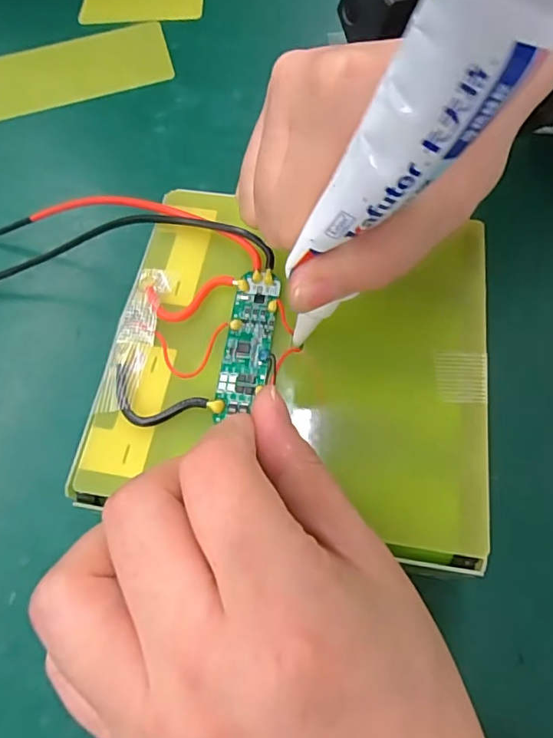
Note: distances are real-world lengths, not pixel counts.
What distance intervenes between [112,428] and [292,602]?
0.361 feet

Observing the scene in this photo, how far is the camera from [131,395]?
7.97 inches

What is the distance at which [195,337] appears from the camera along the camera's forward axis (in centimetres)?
21.3

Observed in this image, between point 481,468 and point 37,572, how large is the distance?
200 millimetres

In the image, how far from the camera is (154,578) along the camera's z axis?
127 millimetres

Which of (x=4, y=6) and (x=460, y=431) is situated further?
(x=4, y=6)

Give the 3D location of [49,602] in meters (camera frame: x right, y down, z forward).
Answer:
(-0.051, 0.052, 0.130)

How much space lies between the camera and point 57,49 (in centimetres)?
37.7

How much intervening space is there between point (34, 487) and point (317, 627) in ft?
0.651

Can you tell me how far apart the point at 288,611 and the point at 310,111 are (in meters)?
0.121

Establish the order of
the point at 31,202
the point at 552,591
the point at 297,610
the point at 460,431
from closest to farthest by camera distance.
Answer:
the point at 297,610, the point at 460,431, the point at 552,591, the point at 31,202

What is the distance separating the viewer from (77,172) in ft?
1.109

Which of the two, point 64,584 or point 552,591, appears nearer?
point 64,584

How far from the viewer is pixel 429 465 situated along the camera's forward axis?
191mm

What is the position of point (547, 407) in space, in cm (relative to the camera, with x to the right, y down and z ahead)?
(13.7, 1.8, 27.1)

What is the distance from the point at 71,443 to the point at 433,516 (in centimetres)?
18.1

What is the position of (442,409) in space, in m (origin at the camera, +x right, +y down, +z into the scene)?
(0.060, 0.014, 0.196)

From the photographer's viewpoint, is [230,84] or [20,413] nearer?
[20,413]

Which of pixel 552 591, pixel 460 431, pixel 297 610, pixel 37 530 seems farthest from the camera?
pixel 37 530

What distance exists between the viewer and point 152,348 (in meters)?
0.212

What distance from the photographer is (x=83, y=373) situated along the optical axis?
0.947 feet

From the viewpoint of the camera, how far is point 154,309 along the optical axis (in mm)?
214

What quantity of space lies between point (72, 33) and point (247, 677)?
17.58 inches
